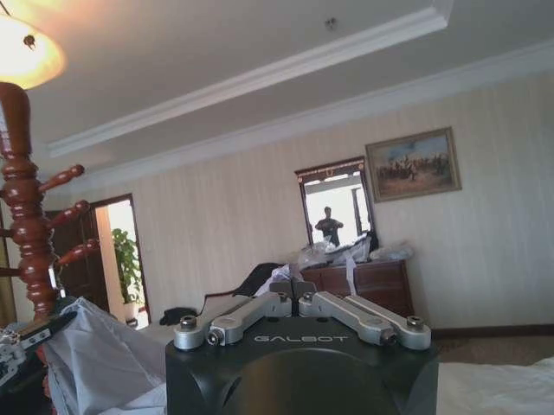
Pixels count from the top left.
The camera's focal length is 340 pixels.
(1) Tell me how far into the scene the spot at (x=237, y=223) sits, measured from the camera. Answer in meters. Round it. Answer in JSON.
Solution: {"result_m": 4.1}
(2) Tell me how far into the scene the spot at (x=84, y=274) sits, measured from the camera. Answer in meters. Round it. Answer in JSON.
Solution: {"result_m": 4.8}
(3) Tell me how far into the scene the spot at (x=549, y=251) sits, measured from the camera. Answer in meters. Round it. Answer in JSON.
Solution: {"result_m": 2.9}
